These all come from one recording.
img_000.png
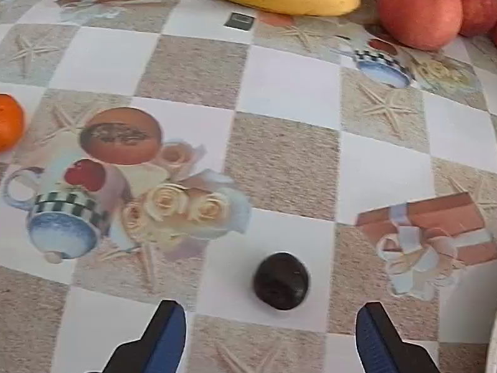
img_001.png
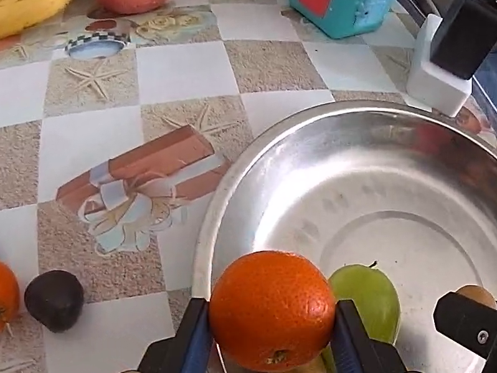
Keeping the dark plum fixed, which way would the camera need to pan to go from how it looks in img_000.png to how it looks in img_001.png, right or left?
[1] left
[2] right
[2] right
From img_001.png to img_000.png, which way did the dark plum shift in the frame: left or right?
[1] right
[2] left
[1] right
